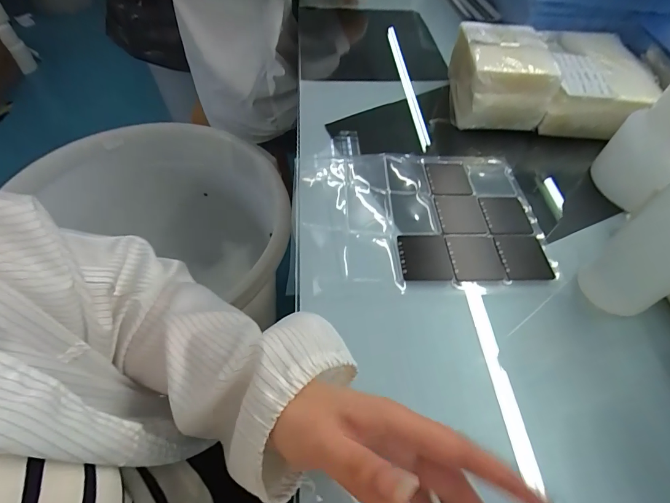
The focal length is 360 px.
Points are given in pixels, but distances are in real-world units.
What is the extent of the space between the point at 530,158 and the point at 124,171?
31.57 inches

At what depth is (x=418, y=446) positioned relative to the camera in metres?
0.198

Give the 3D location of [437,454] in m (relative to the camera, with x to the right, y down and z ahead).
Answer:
(0.055, 0.109, 0.196)

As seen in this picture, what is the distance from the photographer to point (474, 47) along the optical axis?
0.485 meters

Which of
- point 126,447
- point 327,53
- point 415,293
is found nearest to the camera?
point 126,447

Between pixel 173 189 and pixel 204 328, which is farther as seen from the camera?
pixel 173 189

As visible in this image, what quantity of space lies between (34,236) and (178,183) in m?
0.651

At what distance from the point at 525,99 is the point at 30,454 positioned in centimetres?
57.0

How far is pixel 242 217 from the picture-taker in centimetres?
87.2

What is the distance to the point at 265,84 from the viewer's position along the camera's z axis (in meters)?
0.788

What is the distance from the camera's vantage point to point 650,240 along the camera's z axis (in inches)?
12.03

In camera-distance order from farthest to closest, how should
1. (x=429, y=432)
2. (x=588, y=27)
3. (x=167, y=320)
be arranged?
(x=588, y=27) → (x=167, y=320) → (x=429, y=432)

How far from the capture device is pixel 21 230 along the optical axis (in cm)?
21.6

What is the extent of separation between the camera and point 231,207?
0.861 m

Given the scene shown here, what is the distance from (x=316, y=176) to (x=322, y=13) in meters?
0.497

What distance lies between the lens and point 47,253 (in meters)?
0.228

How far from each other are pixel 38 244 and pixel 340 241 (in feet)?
0.775

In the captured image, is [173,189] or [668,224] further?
[173,189]

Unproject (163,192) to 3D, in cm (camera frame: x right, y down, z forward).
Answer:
(-39.8, -13.8, 84.7)

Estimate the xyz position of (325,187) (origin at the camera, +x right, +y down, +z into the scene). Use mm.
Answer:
(-10, -68, 392)

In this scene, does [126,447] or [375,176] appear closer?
[126,447]

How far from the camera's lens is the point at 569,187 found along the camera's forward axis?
507mm

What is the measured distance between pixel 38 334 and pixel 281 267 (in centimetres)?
36.7
